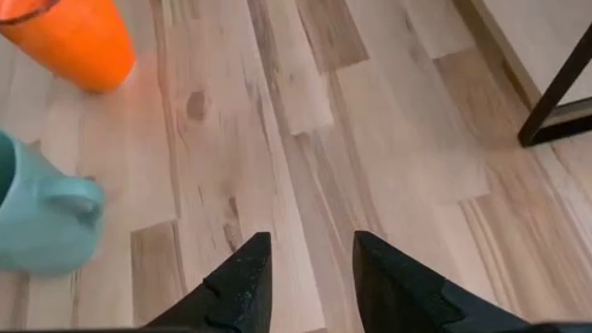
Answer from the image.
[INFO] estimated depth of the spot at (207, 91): 34.9 centimeters
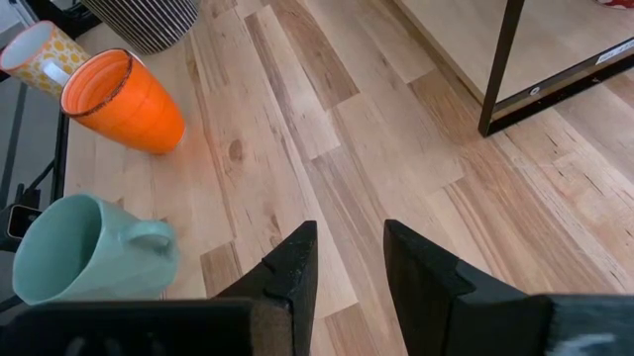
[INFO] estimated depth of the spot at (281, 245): 8.3 centimeters
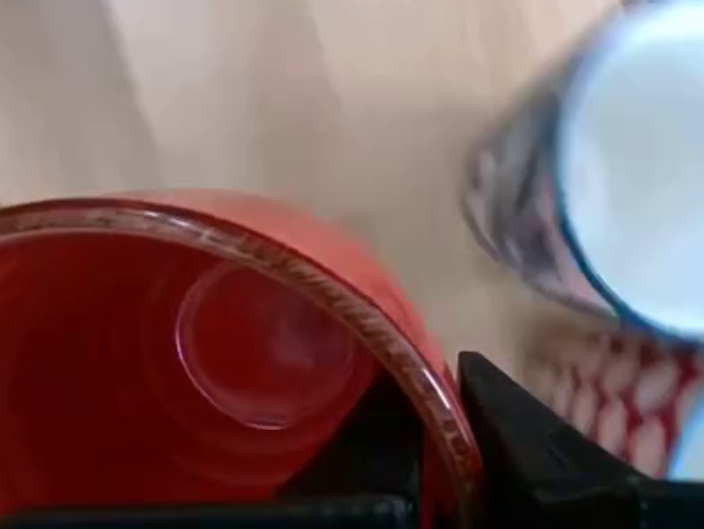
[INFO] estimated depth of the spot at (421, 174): 22.7 centimeters
